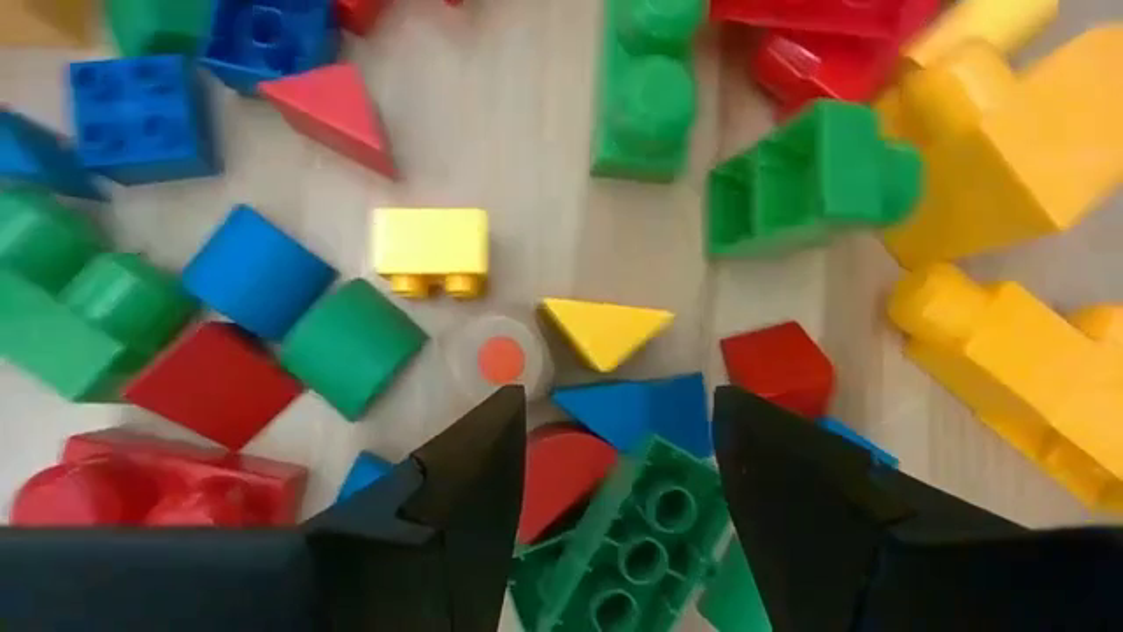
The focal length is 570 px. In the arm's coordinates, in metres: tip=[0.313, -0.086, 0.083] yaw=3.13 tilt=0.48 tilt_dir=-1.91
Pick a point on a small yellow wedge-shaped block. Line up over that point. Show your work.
Small yellow wedge-shaped block: at (604, 329)
Going straight down, the gripper lands at: (567, 407)
Offset right in the image: about 0.011 m
Offset up in the image: about 0.023 m
Image right, in the arm's axes = (cos(yaw), sin(yaw)) = (cos(3.13), sin(3.13)) = (-1.000, 0.012)
Image up, in the arm's axes = (-sin(yaw), cos(yaw)) = (-0.012, -1.000)
Move = offset right * image right + offset up * image up = 0.011 * (-1.000, 0.012) + 0.023 * (-0.012, -1.000) = (-0.011, -0.023) m
Goal = tip + move = (0.313, -0.086) + (-0.011, -0.023) = (0.302, -0.109) m
Length of the move = sqrt((-0.011)^2 + (-0.023)^2) = 0.025 m
Lined up before the move (within 0.02 m)? 0.025 >= 0.02, so no
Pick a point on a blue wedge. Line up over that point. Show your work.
Blue wedge: at (636, 411)
Going straight down, the gripper lands at: (567, 407)
Offset right in the image: about 0.021 m
Offset up in the image: about -0.002 m
Image right, in the arm's axes = (cos(yaw), sin(yaw)) = (cos(3.13), sin(3.13)) = (-1.000, 0.012)
Image up, in the arm's axes = (-sin(yaw), cos(yaw)) = (-0.012, -1.000)
Move = offset right * image right + offset up * image up = 0.021 * (-1.000, 0.012) + (-0.002) * (-0.012, -1.000) = (-0.021, 0.002) m
Goal = tip + move = (0.313, -0.086) + (-0.021, 0.002) = (0.292, -0.084) m
Length of the move = sqrt((-0.021)^2 + 0.002^2) = 0.021 m
Lined up before the move (within 0.02 m)? 0.021 >= 0.02, so no
